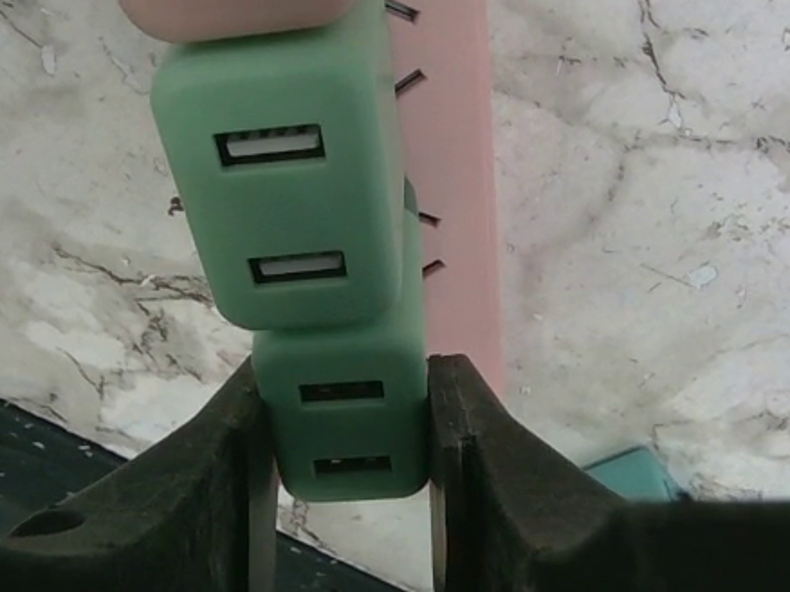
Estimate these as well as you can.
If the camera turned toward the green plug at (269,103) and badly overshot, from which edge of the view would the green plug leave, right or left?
right
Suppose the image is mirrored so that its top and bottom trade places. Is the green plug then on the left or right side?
left
